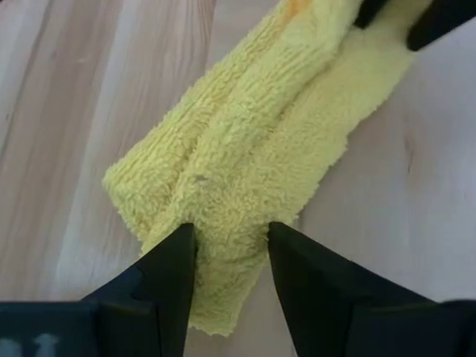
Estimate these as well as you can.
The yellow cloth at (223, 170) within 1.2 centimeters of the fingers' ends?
No

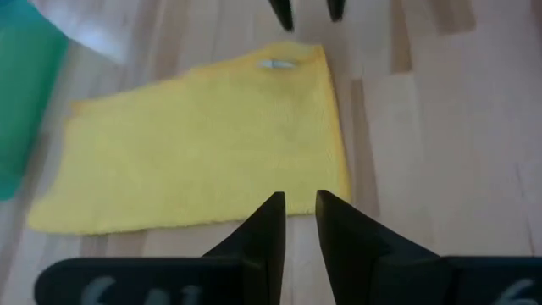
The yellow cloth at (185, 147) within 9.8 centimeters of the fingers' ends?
No

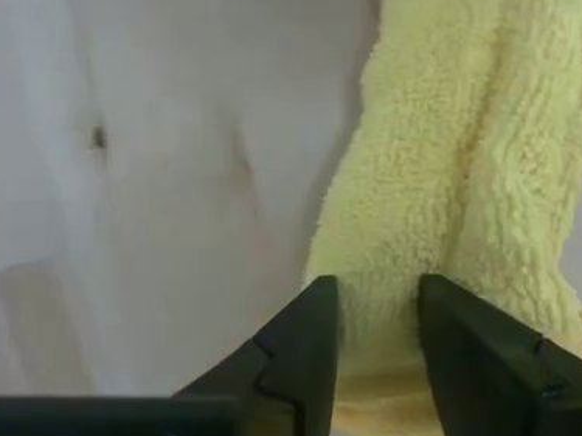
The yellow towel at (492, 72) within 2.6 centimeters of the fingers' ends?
No

